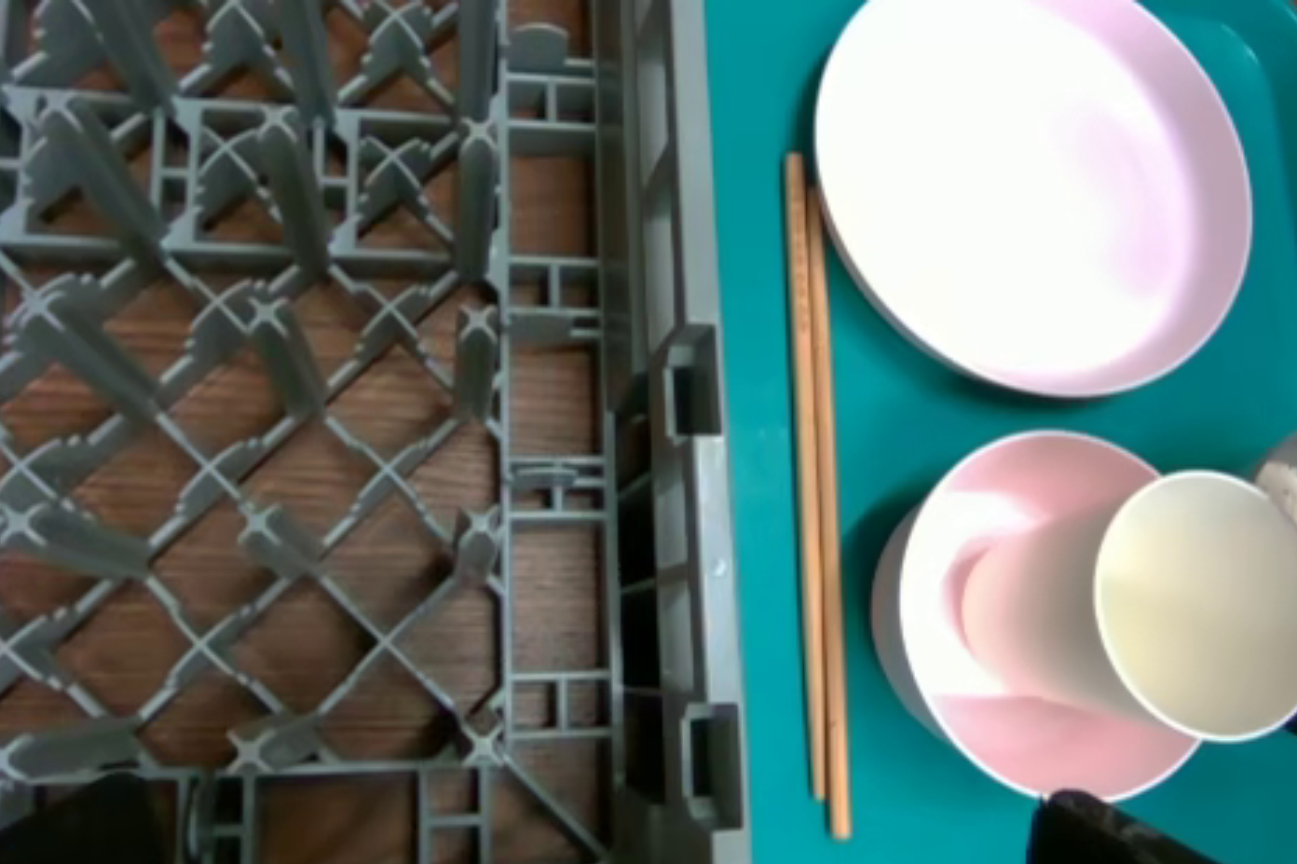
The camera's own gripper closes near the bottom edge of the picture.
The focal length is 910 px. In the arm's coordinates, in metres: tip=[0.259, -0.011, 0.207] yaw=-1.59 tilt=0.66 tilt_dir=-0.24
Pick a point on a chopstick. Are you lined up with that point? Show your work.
Chopstick: at (798, 166)
Spot straight below the gripper: (487, 726)
Gap right in the picture ≈ 0.113 m
Gap up in the picture ≈ 0.211 m
Picture right, in the arm's axes = (cos(yaw), sin(yaw)) = (cos(-1.59), sin(-1.59)) = (-0.019, -1.000)
Picture up, in the arm's axes = (-sin(yaw), cos(yaw)) = (1.000, -0.019)
Move = gap right · picture right + gap up · picture up = 0.113 · (-0.019, -1.000) + 0.211 · (1.000, -0.019) = (0.209, -0.117) m
New position = tip + move = (0.259, -0.011) + (0.209, -0.117) = (0.468, -0.128) m
Distance to move = √(0.209² + (-0.117)²) = 0.240 m
Lined up (within 0.02 m)? 0.240 ≥ 0.02, so no
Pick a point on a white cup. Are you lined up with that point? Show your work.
White cup: at (1144, 610)
Spot straight below the gripper: (487, 726)
Gap right in the picture ≈ 0.177 m
Gap up in the picture ≈ 0.035 m
Picture right, in the arm's axes = (cos(yaw), sin(yaw)) = (cos(-1.59), sin(-1.59)) = (-0.019, -1.000)
Picture up, in the arm's axes = (-sin(yaw), cos(yaw)) = (1.000, -0.019)
Move = gap right · picture right + gap up · picture up = 0.177 · (-0.019, -1.000) + 0.035 · (1.000, -0.019) = (0.032, -0.178) m
New position = tip + move = (0.259, -0.011) + (0.032, -0.178) = (0.291, -0.189) m
Distance to move = √(0.032² + (-0.178)²) = 0.181 m
Lined up (within 0.02 m)? 0.181 ≥ 0.02, so no
